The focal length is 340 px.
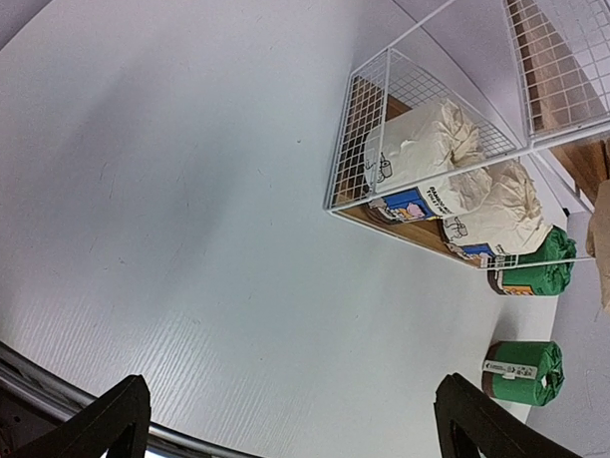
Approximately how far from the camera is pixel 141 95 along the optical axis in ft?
0.96

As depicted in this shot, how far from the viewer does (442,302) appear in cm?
45.8

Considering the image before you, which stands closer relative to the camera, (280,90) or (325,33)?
(280,90)

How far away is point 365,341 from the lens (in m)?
0.39

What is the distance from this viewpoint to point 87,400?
239 mm

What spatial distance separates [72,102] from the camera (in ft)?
0.85

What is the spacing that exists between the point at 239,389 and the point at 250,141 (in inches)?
10.05

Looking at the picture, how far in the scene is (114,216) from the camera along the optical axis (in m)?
0.27

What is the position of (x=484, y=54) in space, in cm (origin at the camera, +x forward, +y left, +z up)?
(52.8, -34.6, 33.0)

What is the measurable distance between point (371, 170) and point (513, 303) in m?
0.45

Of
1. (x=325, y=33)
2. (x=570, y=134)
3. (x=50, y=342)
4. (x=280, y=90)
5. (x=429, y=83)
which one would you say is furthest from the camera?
(x=429, y=83)

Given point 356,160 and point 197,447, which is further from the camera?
point 356,160

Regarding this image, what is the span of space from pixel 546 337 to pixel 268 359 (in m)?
0.70

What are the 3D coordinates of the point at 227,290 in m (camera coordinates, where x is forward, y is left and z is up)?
(0.317, 0.074, -0.059)

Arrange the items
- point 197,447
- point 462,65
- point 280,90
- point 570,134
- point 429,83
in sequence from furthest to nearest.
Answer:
point 462,65, point 429,83, point 280,90, point 197,447, point 570,134

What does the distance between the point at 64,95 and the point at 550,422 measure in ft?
3.38

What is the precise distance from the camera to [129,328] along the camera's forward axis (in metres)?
0.27

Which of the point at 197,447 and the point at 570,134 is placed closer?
the point at 570,134

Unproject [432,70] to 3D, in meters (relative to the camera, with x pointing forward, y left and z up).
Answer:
(0.515, -0.221, 0.271)

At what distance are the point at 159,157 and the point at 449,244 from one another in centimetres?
37.8

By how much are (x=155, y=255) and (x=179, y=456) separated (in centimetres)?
19.9

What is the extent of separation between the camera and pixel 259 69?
0.36 metres

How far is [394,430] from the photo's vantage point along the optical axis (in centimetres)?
39.7
